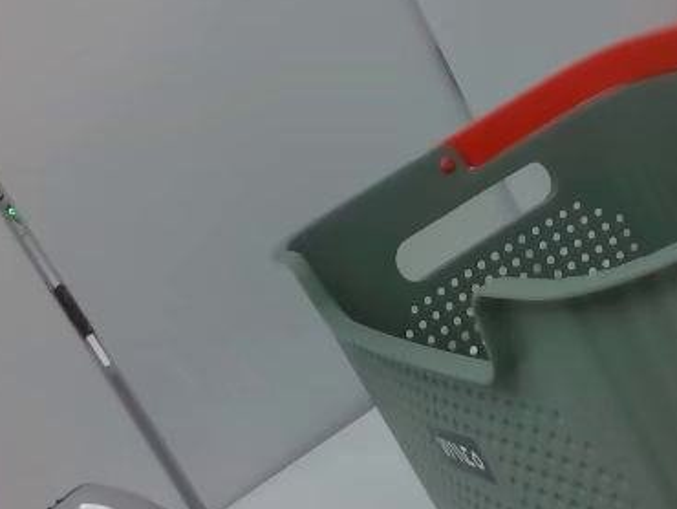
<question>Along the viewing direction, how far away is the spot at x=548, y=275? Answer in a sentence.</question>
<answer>The camera sees the spot at x=548, y=275 at a depth of 67.2 centimetres.</answer>
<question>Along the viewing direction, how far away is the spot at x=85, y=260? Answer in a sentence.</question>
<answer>The camera sees the spot at x=85, y=260 at a depth of 84.8 centimetres.</answer>
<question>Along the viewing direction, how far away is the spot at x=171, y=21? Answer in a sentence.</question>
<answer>The camera sees the spot at x=171, y=21 at a depth of 85.6 centimetres.</answer>
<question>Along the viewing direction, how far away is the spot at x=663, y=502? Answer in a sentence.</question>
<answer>The camera sees the spot at x=663, y=502 at a depth of 34.0 centimetres.</answer>
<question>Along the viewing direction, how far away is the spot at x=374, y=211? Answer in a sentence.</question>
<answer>The camera sees the spot at x=374, y=211 at a depth of 63.8 centimetres.</answer>
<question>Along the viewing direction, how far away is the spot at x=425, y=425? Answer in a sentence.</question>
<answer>The camera sees the spot at x=425, y=425 at a depth of 50.8 centimetres.</answer>
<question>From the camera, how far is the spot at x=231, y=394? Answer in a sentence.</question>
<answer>The distance from the camera to the spot at x=231, y=394 is 89.1 centimetres.</answer>
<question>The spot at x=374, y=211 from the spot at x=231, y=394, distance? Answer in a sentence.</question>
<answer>The actual distance between the spot at x=374, y=211 and the spot at x=231, y=394 is close to 30.6 centimetres.</answer>
